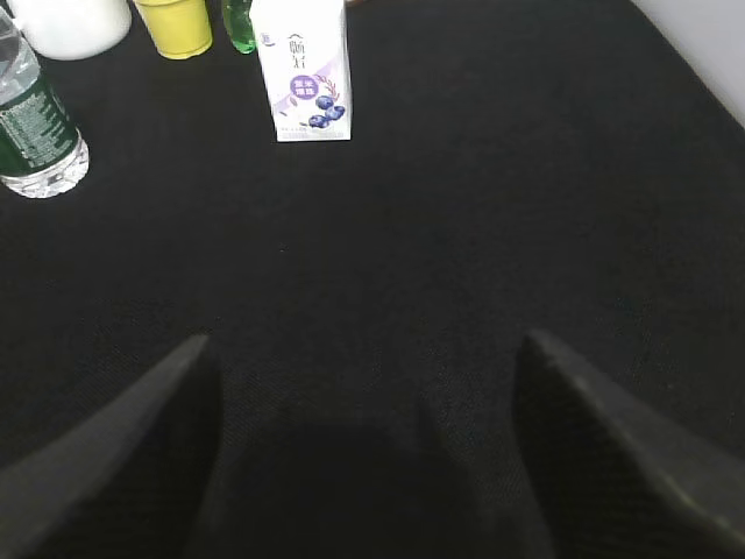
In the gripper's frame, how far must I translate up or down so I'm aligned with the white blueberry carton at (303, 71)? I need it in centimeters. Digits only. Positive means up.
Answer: 3.1
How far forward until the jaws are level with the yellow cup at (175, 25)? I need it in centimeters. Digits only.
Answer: 38.6
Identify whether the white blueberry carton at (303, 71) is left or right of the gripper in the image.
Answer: left
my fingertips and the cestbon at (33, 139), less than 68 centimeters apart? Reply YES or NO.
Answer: YES.
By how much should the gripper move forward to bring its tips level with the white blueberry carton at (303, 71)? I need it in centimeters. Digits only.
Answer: 27.8
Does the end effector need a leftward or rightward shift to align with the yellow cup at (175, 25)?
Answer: left
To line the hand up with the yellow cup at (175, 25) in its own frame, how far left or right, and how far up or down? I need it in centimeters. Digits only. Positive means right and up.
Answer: -14.3, 5.3
